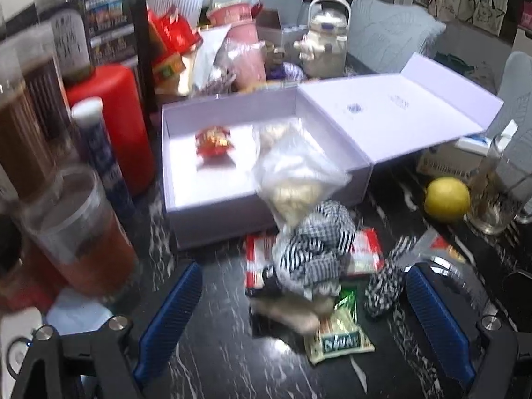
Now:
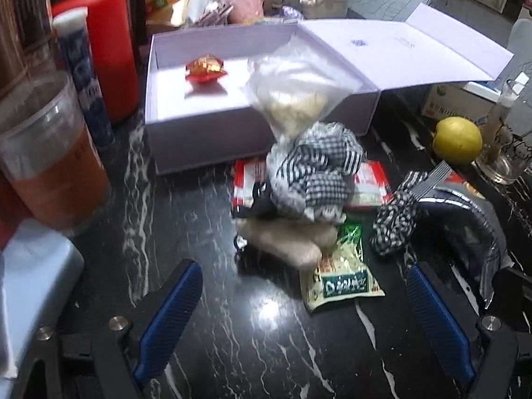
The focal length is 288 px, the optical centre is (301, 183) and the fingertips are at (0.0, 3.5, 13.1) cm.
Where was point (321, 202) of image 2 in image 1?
[318, 282]
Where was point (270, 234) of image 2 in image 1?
[277, 308]
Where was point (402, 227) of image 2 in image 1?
[389, 293]
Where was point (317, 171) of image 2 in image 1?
[314, 256]
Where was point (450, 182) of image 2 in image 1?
[434, 249]
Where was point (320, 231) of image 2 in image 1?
[318, 302]
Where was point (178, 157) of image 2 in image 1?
[196, 234]
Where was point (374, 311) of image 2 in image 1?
[365, 362]
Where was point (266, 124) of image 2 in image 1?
[270, 213]
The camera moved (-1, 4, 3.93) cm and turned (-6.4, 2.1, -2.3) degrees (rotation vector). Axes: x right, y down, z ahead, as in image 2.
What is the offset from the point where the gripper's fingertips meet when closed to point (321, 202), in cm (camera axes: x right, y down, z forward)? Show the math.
In image 1: (318, 282)
Lens distortion: too large to triangulate
Depth by eye ~ 17.6 cm
Right of the camera = (x - centre x) * depth / focal length = (321 - 301) * 17.6 / 288 = 1.2 cm
Down from the camera = (y - centre y) * depth / focal length = (202 - 183) * 17.6 / 288 = 1.2 cm
Offset = (right, down, depth) - fingertips = (1.2, 1.2, 17.6) - (0.0, 3.5, 13.1) = (1.2, -2.3, 4.5) cm
Would the fingertips close on that exact spot? no
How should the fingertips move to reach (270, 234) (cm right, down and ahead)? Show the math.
In image 1: (277, 308)
Lens distortion: too large to triangulate
Depth by eye ~ 17.4 cm
Right of the camera = (x - centre x) * depth / focal length = (270 - 301) * 17.4 / 288 = -1.9 cm
Down from the camera = (y - centre y) * depth / focal length = (234 - 183) * 17.4 / 288 = 3.1 cm
Offset = (right, down, depth) - fingertips = (-1.9, 3.1, 17.4) - (0.0, 3.5, 13.1) = (-1.9, -0.4, 4.3) cm
Would the fingertips close on that exact spot? no
